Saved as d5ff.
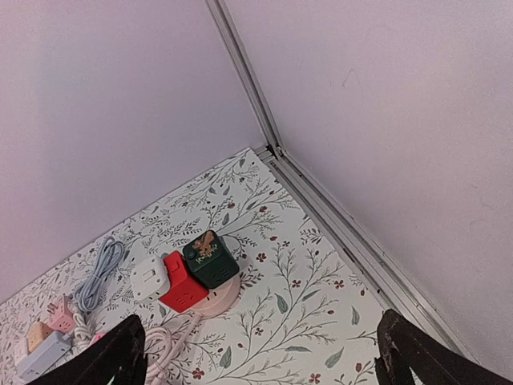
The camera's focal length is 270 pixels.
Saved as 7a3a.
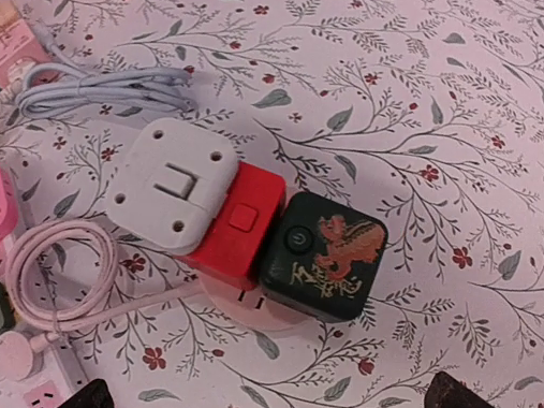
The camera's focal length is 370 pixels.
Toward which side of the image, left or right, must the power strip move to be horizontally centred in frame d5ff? Right
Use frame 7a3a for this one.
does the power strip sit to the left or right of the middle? Left
